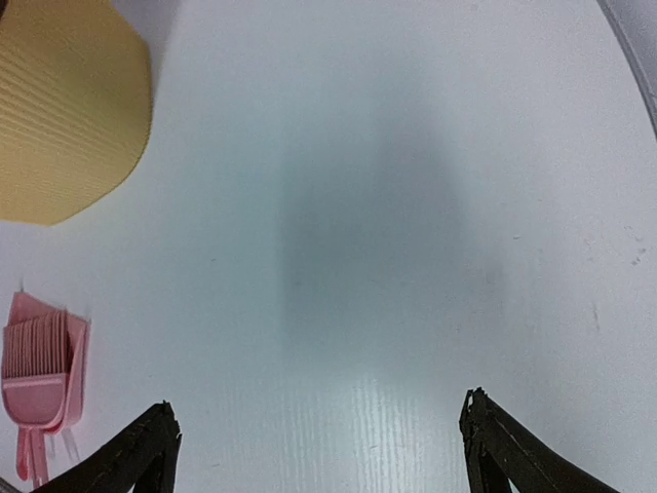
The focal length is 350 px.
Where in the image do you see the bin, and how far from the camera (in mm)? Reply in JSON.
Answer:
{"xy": [61, 104], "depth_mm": 182}

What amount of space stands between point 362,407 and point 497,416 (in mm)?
151

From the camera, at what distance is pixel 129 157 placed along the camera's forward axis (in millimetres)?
269

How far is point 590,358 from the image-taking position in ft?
0.603

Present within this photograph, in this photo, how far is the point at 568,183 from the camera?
0.202 metres

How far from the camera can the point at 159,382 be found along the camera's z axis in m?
0.250

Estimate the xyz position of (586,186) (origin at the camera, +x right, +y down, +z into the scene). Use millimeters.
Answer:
(188, -43, 198)

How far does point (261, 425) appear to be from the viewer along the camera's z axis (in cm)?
22.8

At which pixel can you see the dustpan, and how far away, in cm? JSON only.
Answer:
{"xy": [77, 354], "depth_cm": 26.9}

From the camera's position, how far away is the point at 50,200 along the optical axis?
244 millimetres

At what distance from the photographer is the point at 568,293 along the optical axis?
0.194 metres

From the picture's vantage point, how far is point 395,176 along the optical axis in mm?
230

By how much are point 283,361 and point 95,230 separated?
21.4cm

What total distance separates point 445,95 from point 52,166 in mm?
295

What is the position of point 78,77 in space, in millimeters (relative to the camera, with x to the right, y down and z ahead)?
(-174, -121, 191)

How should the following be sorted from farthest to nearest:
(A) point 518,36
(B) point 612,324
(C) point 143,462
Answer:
(A) point 518,36, (B) point 612,324, (C) point 143,462

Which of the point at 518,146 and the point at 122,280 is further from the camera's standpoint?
the point at 122,280

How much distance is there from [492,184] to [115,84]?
0.981 ft

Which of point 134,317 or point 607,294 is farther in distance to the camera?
point 134,317
